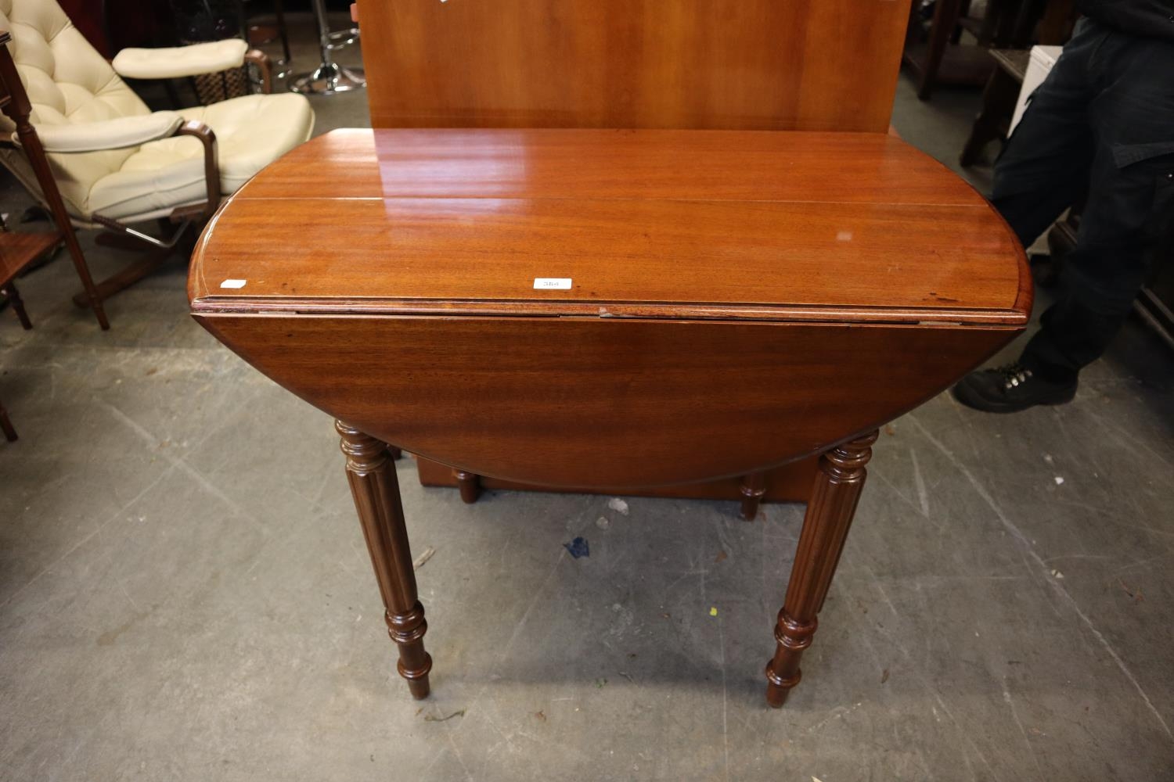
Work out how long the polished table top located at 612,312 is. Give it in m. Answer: My estimate is 1.07 metres.
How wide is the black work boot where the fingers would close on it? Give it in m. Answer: About 0.11 metres, judging by the image.
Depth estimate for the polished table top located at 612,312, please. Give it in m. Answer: The depth is 1.13 metres.
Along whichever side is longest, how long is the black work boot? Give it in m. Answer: 0.27 metres or so.
